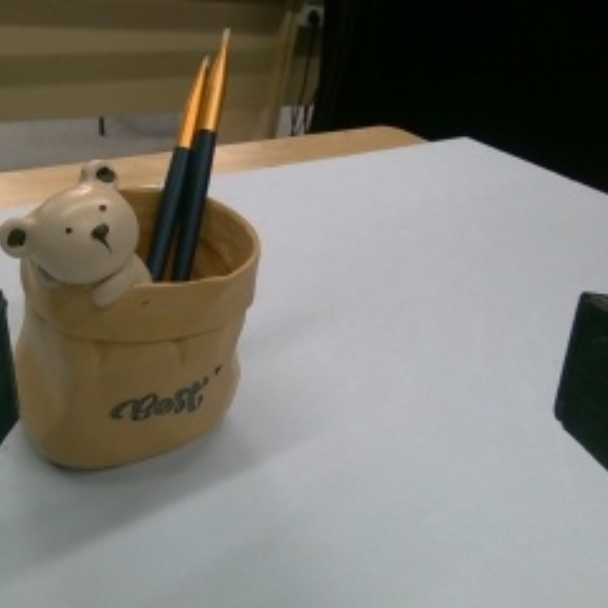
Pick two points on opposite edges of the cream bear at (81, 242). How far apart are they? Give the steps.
Actual size ~ 3.1 cm
Edge pixels: (50, 199), (120, 295)
Apparent size = sqrt((120 - 50)**2 + (295 - 199)**2) = 119 px
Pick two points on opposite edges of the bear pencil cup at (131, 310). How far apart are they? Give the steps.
Actual size ~ 7.2 cm
Edge pixels: (24, 324), (250, 296)
Apparent size = sqrt((250 - 24)**2 + (324 - 296)**2) = 228 px
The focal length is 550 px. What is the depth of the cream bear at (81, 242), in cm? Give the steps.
Distance = focal length * actual size / apparent size = 550 * 3.1 / 119 = 14.3 cm
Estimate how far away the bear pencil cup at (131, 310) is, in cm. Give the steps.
Distance = focal length * actual size / apparent size = 550 * 7.2 / 228 = 17.4 cm
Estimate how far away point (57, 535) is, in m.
0.172
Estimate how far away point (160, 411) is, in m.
0.180
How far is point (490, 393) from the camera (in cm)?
25.7
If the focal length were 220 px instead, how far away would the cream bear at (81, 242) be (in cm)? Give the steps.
Distance = focal length * actual size / apparent size = 220 * 3.1 / 119 = 5.7 cm
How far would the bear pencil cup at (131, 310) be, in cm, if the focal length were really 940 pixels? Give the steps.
Distance = focal length * actual size / apparent size = 940 * 7.2 / 228 = 29.7 cm
